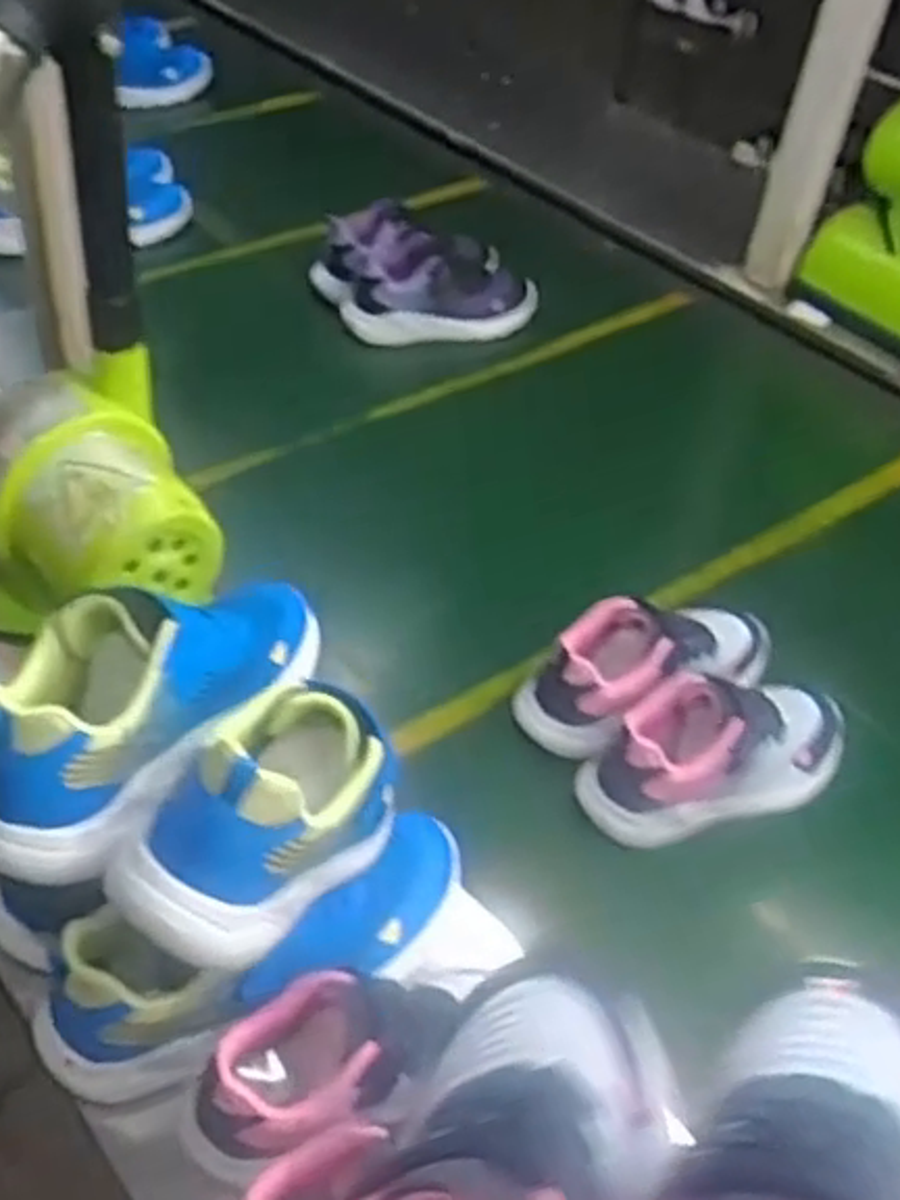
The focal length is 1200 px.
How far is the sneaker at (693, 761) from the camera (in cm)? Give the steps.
Opposite edges: (574, 787), (842, 712)
True span across the view ≈ 19.6 cm
Span in pixels = √((842 − 574)² + (787 − 712)²) = 278 px
Depth = focal length × true span ÷ span in pixels = 1200 × 19.6 ÷ 278 = 84.6 cm
